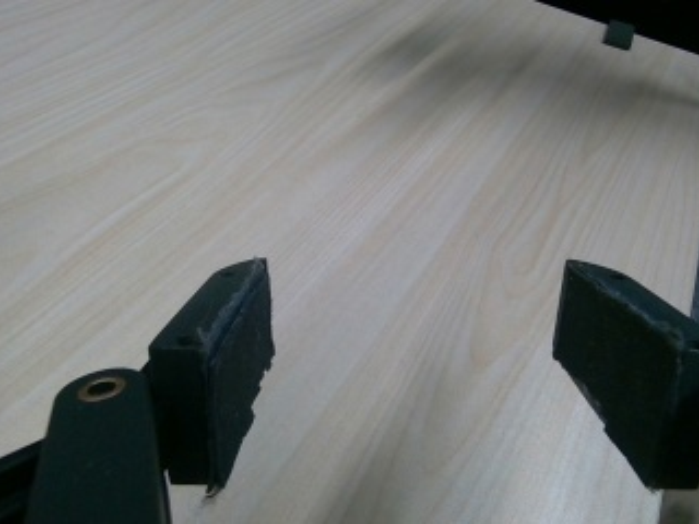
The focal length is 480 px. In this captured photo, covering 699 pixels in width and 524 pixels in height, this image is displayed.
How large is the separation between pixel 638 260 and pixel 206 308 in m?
0.205

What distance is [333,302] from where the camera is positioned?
18.6 cm

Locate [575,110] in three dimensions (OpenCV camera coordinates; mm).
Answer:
(141, -95, 288)

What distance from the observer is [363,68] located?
0.980 feet

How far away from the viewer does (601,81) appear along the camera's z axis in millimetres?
315

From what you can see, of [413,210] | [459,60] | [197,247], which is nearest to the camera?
[197,247]

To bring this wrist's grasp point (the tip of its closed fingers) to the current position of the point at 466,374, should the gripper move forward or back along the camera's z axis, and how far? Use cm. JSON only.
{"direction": "forward", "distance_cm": 5.7}

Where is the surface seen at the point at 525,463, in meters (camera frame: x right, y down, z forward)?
(0.057, 0.066, 0.151)

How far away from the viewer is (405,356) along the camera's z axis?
0.568 ft

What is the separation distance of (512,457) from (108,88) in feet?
0.883

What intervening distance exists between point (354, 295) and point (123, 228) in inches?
4.00

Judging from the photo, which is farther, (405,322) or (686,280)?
(686,280)

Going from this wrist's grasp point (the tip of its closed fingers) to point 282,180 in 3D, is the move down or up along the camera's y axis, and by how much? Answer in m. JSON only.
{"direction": "up", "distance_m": 0.047}

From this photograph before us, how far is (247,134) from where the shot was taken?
0.249 metres

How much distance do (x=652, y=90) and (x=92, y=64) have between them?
1.173 feet

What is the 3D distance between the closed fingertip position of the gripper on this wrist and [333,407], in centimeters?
6.6

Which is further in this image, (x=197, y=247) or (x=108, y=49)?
(x=108, y=49)

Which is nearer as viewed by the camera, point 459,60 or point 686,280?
point 686,280

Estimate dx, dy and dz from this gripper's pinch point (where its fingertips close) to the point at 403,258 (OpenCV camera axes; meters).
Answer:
(0.008, -0.009, 0.090)

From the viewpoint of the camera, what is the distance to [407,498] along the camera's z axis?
142 mm

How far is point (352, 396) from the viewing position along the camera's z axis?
16.2 centimetres

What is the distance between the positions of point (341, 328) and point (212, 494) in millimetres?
69

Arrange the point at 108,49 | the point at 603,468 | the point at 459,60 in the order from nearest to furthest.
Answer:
the point at 603,468, the point at 108,49, the point at 459,60

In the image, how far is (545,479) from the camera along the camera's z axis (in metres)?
0.148

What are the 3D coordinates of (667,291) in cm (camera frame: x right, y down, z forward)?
(14.0, 1.3, 20.1)

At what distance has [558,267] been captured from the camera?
0.673ft

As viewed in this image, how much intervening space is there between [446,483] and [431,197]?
130mm
